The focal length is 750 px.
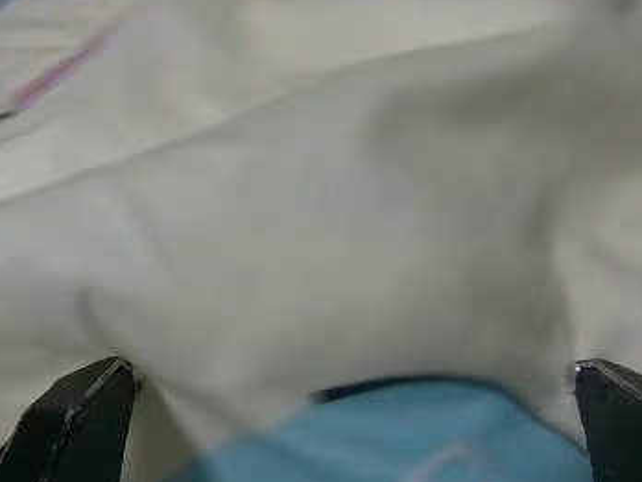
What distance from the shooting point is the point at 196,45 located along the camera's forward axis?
15.9cm

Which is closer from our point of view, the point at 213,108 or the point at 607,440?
the point at 607,440

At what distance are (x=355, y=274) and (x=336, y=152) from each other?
0.02m

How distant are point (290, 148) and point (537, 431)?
0.05 meters

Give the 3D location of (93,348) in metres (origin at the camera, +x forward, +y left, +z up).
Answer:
(0.111, 0.034, -0.016)

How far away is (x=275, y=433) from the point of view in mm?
112

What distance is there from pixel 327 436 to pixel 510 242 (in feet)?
0.14

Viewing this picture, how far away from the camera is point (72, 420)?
0.09 meters

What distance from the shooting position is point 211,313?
0.11 meters

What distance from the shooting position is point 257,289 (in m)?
0.11

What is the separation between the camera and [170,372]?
11.1 cm

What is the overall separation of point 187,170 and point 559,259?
6.4 cm

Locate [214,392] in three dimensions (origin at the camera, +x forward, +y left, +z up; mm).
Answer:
(112, 16, -23)

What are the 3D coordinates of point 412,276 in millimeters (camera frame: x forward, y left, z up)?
(110, -13, -5)

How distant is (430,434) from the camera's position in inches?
4.16

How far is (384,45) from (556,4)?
0.101 ft

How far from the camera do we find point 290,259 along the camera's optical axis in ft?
0.36

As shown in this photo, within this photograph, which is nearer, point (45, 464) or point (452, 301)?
point (45, 464)

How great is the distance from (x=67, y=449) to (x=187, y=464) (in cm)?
3.2

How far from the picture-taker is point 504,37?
126 millimetres

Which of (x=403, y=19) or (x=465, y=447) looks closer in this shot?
(x=465, y=447)
